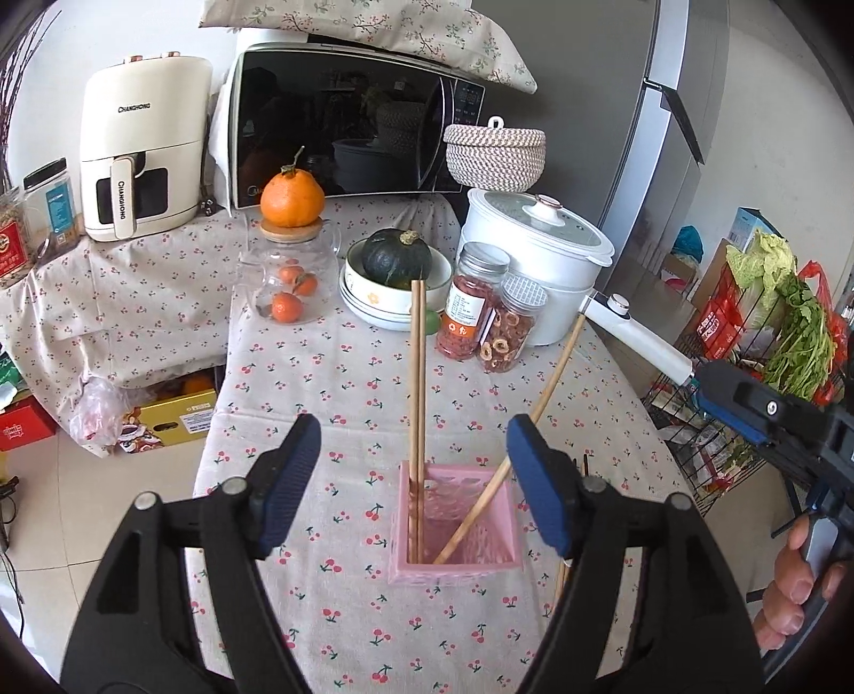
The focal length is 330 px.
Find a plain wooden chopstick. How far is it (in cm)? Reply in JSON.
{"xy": [493, 485], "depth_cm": 20.2}
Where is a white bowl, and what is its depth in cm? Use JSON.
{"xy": [389, 299], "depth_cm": 40.7}
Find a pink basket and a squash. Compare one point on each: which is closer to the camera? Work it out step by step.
Pink basket: pixel (490, 545), depth: about 19.4 cm
Squash: pixel (395, 256), depth: about 42.0 cm
Compare the depths: 19.4 < 42.0
Answer: pink basket
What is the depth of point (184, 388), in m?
0.52
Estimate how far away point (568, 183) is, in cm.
60.8
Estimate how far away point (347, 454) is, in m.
0.30
